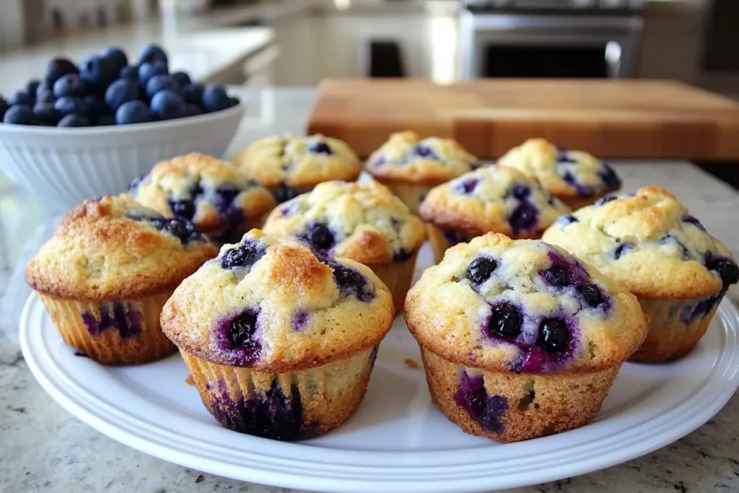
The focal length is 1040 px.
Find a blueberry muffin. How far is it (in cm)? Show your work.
Pixel: (520, 337)
Edge pixels: (405, 315), (631, 352)
Size in the image = √((631 − 405)² + (352 − 315)²) = 229 px
True size ≈ 7.6 cm
Distance from the camera = focal length × true size ÷ size in the image = 1040 × 7.6 ÷ 229 = 34.5 cm
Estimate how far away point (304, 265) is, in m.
0.35
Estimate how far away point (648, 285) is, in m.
0.39
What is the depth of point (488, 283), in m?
0.35
